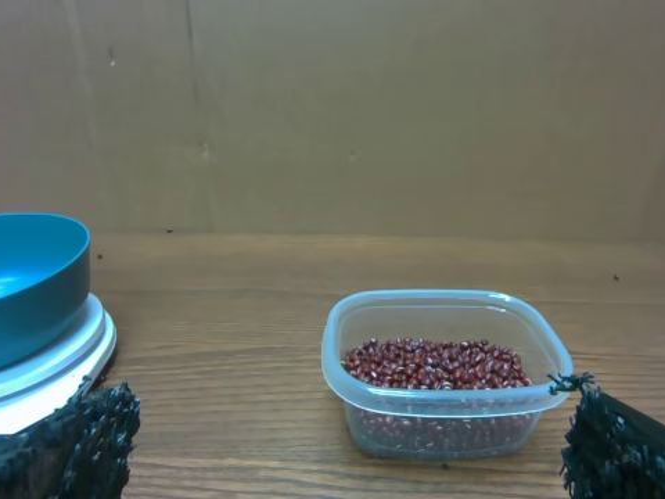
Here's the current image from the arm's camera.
**How far in front of the end effector tip, along its axis, is the blue bowl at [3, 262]?**
280 mm

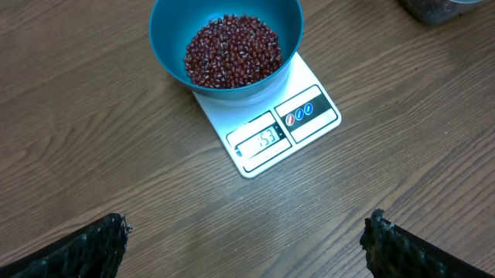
**How far in front of the end effector tip, along its axis, is the blue bowl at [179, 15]?**
272 mm

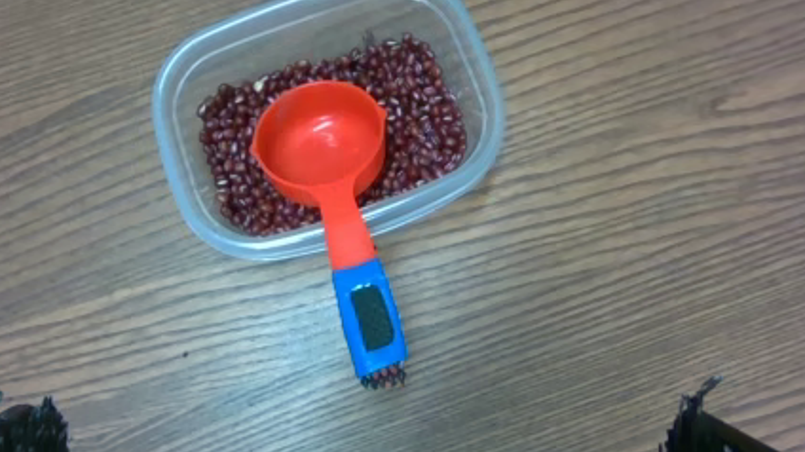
**How far in front of the end effector tip, along its axis, is the scoop?**
241 mm

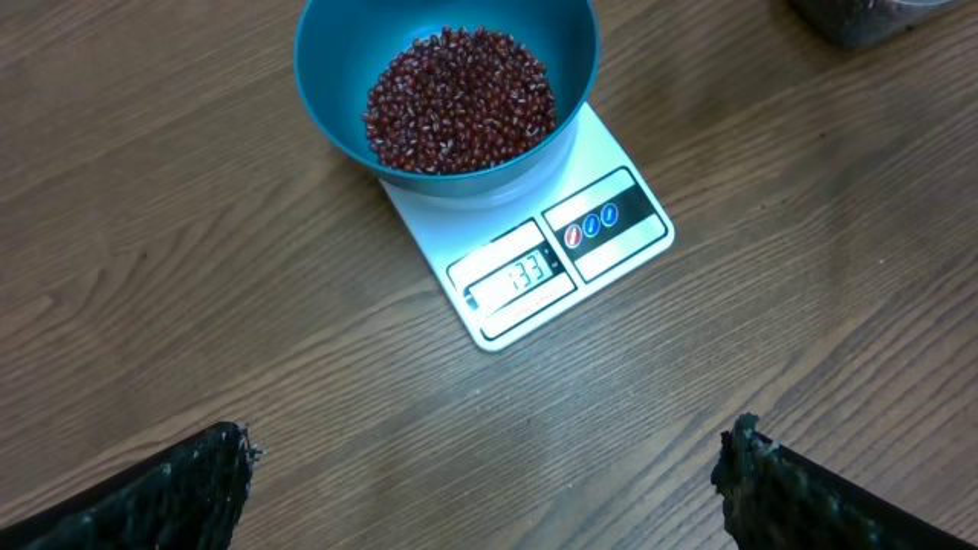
**How far in front of the end effector tip, along its axis, is the blue bowl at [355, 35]?**
275 mm

